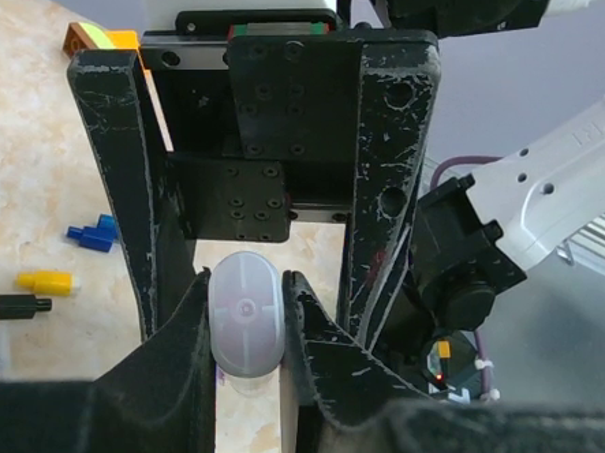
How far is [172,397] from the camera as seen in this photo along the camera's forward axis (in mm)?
74

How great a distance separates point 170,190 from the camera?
204 mm

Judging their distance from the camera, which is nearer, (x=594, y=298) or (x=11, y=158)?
(x=11, y=158)

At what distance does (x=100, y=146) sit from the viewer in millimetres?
181

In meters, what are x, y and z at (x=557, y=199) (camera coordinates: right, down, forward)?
(0.164, -0.017, 0.394)

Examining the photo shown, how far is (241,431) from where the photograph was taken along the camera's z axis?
0.397 m

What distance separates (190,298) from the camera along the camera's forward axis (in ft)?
0.397

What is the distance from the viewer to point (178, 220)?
21.6cm

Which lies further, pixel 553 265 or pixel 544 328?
pixel 553 265

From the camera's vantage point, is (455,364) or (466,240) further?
(455,364)

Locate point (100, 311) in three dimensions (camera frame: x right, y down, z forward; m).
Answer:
(-0.141, 0.059, 0.402)

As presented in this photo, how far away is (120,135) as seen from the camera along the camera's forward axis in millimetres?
179

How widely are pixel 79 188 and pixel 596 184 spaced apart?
37.3 centimetres

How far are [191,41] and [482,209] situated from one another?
0.285m

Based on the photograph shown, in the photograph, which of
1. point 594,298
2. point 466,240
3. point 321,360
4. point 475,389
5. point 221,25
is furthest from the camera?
point 594,298

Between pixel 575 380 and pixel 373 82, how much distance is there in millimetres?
547

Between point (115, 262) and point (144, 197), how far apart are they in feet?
0.873

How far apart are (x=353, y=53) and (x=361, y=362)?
0.350ft

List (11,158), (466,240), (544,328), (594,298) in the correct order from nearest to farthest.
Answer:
(466,240) < (11,158) < (544,328) < (594,298)

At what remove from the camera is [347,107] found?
0.186m

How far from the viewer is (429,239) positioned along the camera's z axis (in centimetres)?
43.0

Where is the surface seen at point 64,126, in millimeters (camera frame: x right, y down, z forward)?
(-209, -88, 500)

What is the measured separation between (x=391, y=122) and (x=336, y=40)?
0.028 meters
